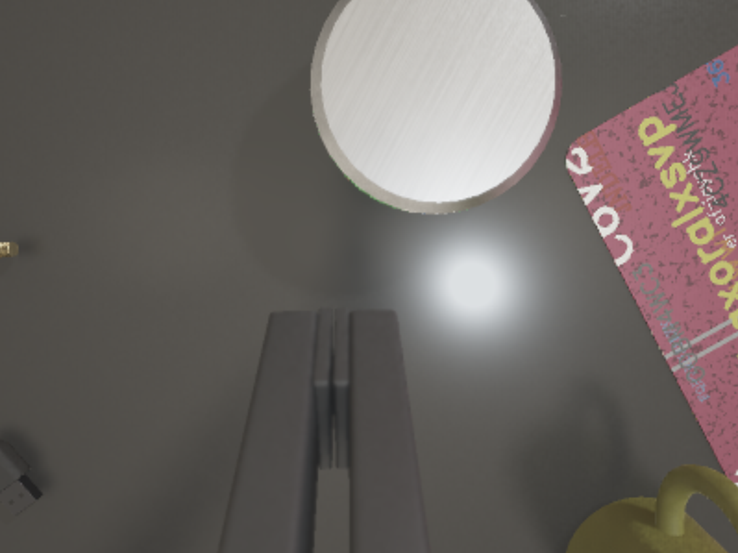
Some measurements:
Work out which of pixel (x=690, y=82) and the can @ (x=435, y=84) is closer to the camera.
can @ (x=435, y=84)

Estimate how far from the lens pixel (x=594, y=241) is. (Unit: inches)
8

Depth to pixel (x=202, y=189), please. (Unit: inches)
7

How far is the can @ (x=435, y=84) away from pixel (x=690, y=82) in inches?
5

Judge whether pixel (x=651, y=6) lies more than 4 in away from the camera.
Yes.

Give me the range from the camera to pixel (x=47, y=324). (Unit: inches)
8

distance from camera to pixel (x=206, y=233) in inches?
7

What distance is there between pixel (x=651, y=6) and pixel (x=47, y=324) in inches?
11

